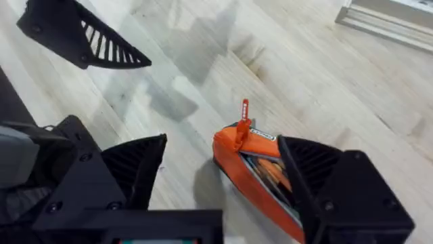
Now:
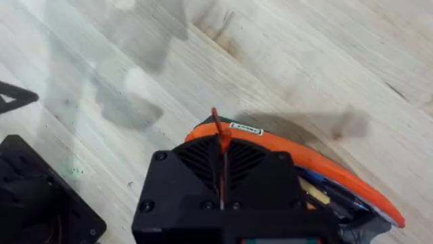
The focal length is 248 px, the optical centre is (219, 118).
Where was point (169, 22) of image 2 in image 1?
[214, 48]
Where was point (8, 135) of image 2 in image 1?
[69, 115]
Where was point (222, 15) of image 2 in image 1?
[256, 48]
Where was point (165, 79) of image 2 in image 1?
[204, 89]
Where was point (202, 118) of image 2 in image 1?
[229, 122]
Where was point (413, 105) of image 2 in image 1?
[397, 134]
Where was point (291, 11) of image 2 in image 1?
[309, 53]
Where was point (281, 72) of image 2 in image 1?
[296, 96]
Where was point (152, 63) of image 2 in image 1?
[196, 76]
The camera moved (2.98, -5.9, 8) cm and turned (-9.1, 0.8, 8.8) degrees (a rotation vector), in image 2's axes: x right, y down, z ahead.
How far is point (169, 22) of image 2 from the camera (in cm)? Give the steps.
Match in image 1: (214, 48)
Lens distortion: small
Corrected for the turn = (214, 48) rotated by (9.1, -0.8, -8.8) degrees = (196, 5)
Shift in x = 196 - 169 = 27 px
Pixels from centre = 196 - 219 = -23 px
Depth = (focal length * move right - pixels from centre * move ahead) / shift = (248 * 2.98 - (-23) * 8) / 27 = (739.04 - (-184)) / 27 = 923.04 / 27 = 34.2 cm
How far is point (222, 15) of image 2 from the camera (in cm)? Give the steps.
Match in image 1: (256, 48)
Lens distortion: small
Corrected for the turn = (256, 48) rotated by (9.1, -0.8, -8.8) degrees = (240, -2)
Shift in x = 240 - 222 = 18 px
Pixels from centre = 240 - 219 = 21 px
Depth = (focal length * move right - pixels from centre * move ahead) / shift = (248 * 2.98 - 21 * 8) / 18 = (739.04 - 168) / 18 = 571.04 / 18 = 31.7 cm
